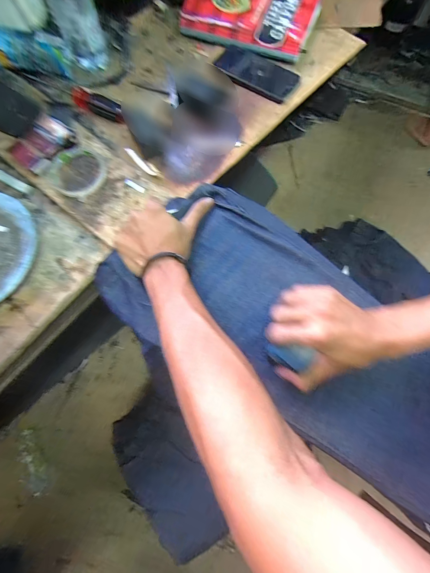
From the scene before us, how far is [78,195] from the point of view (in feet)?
1.357

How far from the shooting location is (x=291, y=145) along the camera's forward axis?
1.382 meters

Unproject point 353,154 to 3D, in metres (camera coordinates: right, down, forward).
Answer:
(0.759, -0.725, 1.426)

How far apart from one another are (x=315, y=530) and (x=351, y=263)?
1027 millimetres

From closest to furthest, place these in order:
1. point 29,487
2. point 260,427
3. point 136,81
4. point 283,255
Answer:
point 260,427 → point 283,255 → point 136,81 → point 29,487

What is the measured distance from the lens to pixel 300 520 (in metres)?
0.133

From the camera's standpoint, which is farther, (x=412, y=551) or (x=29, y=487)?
(x=29, y=487)

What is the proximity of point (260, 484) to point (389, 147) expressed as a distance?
5.958ft

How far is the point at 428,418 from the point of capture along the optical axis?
337 mm

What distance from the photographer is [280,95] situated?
0.483 meters

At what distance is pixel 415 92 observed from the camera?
1474 mm

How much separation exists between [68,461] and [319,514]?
1.226 m

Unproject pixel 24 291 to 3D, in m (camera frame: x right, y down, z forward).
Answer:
(-0.284, 0.007, 0.389)

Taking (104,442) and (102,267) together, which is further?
(104,442)

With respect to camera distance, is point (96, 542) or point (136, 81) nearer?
point (136, 81)

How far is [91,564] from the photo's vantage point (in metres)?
0.931

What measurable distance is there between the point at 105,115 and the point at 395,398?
2.079 ft

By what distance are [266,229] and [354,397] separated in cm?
25.9

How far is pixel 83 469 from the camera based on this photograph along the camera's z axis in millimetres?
1031

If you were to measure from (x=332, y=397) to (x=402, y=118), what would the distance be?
1.809m

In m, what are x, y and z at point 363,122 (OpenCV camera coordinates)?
(0.831, -0.923, 1.460)

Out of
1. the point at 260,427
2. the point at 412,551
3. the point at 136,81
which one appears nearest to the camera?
the point at 412,551

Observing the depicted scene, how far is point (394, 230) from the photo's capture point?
54.15 inches
